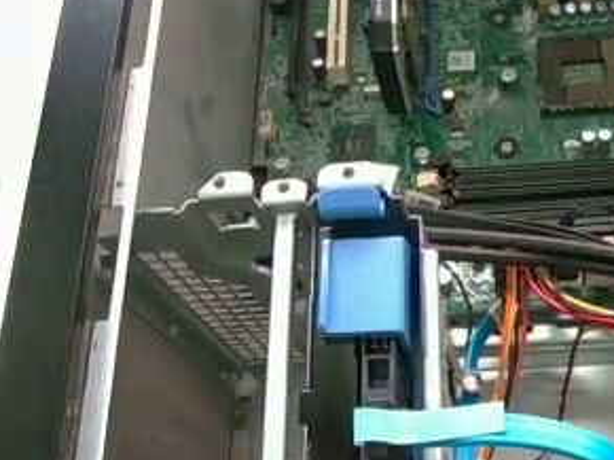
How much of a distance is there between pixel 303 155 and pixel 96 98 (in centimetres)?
17.4

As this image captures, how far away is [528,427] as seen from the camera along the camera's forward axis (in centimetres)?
17.9

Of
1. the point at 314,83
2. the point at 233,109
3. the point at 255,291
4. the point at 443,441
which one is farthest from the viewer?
the point at 314,83

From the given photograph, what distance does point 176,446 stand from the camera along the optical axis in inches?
12.03

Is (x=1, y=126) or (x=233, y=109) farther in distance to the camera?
(x=1, y=126)

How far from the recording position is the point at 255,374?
14.55 inches

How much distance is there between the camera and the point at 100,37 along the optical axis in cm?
25.0

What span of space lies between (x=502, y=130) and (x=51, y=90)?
213 millimetres

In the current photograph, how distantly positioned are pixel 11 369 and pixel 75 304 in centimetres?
2.1

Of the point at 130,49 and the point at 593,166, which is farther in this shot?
the point at 593,166

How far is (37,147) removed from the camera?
0.778 ft

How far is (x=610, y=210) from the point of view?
0.347 m

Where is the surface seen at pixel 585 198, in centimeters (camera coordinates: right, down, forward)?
(12.2, -1.4, 35.7)

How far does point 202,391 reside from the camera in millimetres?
337

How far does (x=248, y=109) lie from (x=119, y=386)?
0.183 m

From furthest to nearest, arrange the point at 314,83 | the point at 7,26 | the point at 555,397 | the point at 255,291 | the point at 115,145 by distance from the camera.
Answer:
the point at 7,26, the point at 314,83, the point at 555,397, the point at 255,291, the point at 115,145

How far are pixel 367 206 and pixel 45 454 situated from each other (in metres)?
0.097

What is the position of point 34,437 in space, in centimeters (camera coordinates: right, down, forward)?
(-6.2, 4.8, 19.9)

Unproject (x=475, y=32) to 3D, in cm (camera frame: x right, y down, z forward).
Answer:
(8.4, -9.7, 41.5)

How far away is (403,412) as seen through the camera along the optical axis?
0.190m

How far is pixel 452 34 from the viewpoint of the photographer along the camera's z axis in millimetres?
418

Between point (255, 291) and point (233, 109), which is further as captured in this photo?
point (233, 109)
